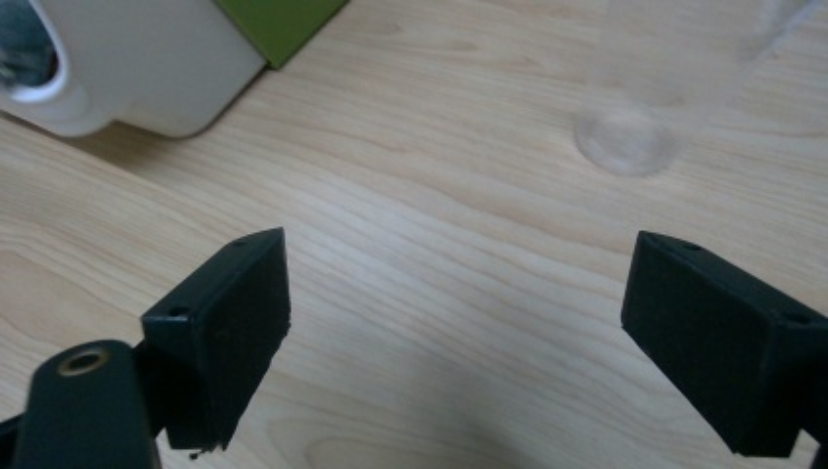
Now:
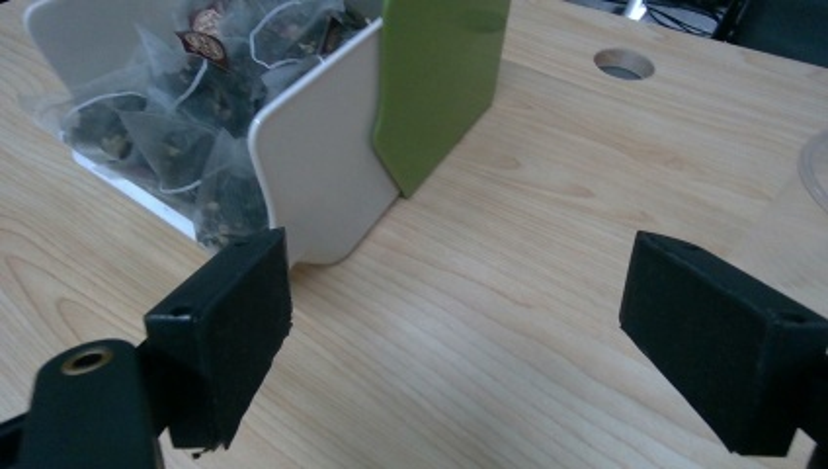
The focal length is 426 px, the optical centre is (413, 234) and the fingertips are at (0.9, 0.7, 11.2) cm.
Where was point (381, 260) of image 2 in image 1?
[247, 128]
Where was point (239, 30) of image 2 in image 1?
out of view
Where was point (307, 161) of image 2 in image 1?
out of view
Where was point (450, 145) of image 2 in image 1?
[325, 18]
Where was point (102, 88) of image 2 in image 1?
out of view
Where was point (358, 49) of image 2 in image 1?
out of view
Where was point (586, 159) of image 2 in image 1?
[471, 17]
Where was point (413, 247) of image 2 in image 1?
[282, 112]
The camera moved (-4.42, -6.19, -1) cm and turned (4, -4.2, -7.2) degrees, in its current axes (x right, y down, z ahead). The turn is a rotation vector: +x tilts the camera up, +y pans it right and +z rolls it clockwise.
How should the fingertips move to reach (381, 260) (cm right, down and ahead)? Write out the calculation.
Match in image 1: (247, 128)
Lens distortion: small
Corrected for the turn = (247, 128) rotated by (-4, 4.2, 7.2) degrees = (296, 144)
Shift in y = 144 - 260 = -116 px
Pixels from centre = 144 - 234 = -90 px
Depth = (focal length * move down - pixels from centre * move ahead) / shift = (426 * (-6.19) - (-90) * (-1)) / (-116) = (-2636.94 - 90) / (-116) = -2726.94 / (-116) = 23.5 cm
Right of the camera = (x - centre x) * depth / focal length = (381 - 413) * 23.5 / 426 = -1.8 cm
Down from the camera = (y - centre y) * depth / focal length = (260 - 234) * 23.5 / 426 = 1.4 cm
Offset = (right, down, depth) - fingertips = (-1.8, 1.4, 23.5) - (0.9, 0.7, 11.2) = (-2.7, 0.7, 12.3) cm
Between the fingers? no
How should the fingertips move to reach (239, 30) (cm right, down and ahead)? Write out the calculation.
Match in image 1: out of view, so can't triangulate
Estimated depth ~ 20.1 cm
Right of the camera = (x - centre x) * depth / focal length = (239 - 413) * 20.1 / 426 = -8.2 cm
Down from the camera = (y - centre y) * depth / focal length = (30 - 234) * 20.1 / 426 = -9.6 cm
Offset = (right, down, depth) - fingertips = (-8.2, -9.6, 20.1) - (0.9, 0.7, 11.2) = (-9.1, -10.3, 8.9) cm
Between the fingers? no
